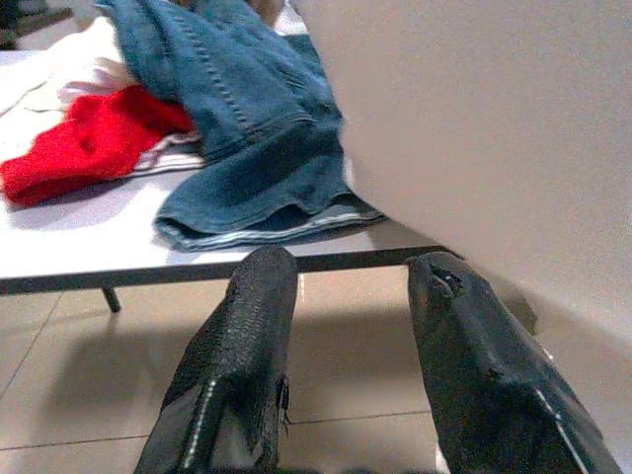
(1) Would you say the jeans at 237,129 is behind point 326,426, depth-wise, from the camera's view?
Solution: No.
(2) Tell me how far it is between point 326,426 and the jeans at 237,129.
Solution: 73.5 centimeters.
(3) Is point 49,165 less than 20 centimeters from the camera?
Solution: No.
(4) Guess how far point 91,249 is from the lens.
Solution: 26.9 centimeters.
